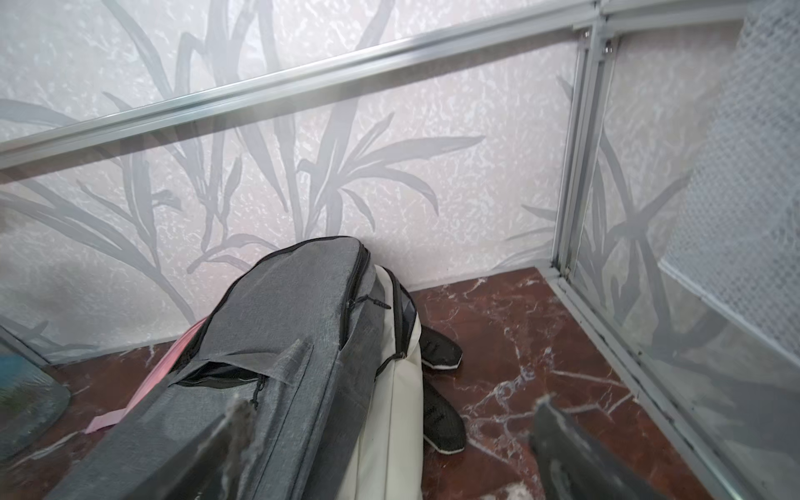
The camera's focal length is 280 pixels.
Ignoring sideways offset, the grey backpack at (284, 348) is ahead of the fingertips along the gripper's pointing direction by 7 inches.
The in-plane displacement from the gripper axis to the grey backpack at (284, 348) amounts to 5 inches to the left and 6 inches down.
